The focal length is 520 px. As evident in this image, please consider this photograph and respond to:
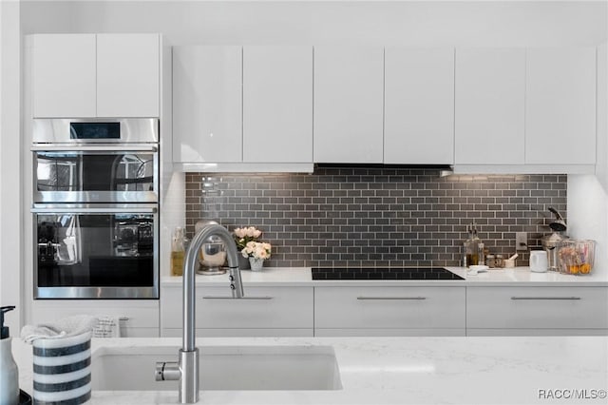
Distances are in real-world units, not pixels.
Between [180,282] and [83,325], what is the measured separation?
1.54 meters

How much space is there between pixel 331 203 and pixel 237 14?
1.44 metres

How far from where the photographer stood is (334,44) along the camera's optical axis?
3596 mm

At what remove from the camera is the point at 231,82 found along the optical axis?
3148 millimetres

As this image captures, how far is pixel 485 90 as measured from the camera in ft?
10.5

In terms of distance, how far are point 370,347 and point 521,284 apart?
1.72 meters

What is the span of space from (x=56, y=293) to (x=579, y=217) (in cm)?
325

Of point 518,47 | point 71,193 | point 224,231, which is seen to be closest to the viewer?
point 224,231

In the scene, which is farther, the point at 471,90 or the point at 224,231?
the point at 471,90

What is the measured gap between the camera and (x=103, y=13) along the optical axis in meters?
3.54

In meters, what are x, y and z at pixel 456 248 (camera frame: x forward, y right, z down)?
(3.55, 1.04, 0.31)

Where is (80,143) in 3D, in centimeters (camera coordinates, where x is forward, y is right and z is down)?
(294, -126, -33)

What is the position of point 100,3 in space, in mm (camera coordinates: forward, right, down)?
(3543, -1384, -1352)

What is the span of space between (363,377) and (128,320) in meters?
1.99

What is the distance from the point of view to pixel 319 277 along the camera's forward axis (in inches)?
122

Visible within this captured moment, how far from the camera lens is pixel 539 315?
2961mm

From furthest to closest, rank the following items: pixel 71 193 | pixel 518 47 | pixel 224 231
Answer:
pixel 518 47 > pixel 71 193 > pixel 224 231

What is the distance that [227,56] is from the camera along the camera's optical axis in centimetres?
315

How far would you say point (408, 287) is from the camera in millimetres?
2957

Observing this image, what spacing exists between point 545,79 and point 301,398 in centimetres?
277

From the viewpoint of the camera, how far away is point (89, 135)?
2.94 m

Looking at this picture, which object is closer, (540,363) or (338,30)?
(540,363)

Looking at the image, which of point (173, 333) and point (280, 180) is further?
point (280, 180)
